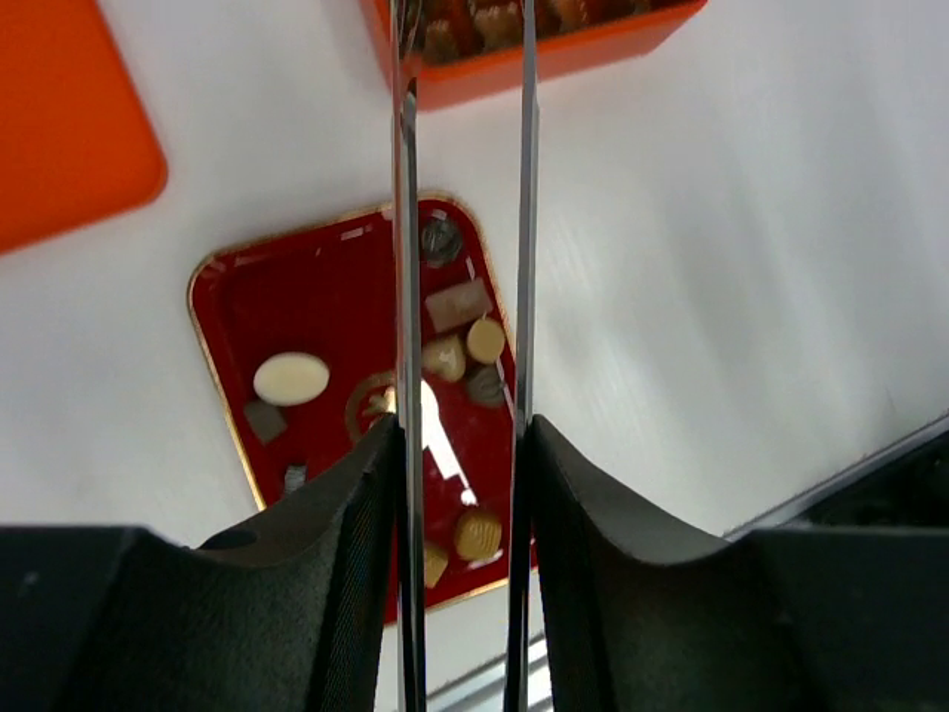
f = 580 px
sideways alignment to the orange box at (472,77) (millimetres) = 3 right
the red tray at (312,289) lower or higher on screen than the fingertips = higher
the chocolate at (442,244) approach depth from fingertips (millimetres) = 186
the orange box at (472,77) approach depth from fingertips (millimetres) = 225
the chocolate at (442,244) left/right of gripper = left
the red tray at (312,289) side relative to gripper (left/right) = left
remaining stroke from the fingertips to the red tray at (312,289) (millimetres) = 167
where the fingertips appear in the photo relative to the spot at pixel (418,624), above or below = above
